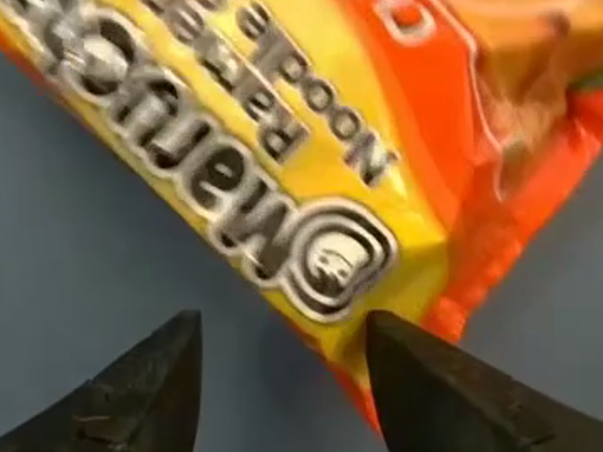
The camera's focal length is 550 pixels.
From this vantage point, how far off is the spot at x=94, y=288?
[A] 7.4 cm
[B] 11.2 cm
[B] 11.2 cm
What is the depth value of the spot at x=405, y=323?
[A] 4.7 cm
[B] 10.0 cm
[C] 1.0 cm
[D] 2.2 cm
[B] 10.0 cm
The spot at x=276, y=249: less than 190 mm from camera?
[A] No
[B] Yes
[B] Yes
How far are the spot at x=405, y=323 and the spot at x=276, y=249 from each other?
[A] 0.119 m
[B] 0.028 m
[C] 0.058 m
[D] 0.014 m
[B] 0.028 m
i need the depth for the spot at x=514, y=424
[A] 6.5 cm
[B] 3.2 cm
[A] 6.5 cm
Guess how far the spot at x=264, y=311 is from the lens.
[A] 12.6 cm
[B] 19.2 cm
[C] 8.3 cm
[A] 12.6 cm
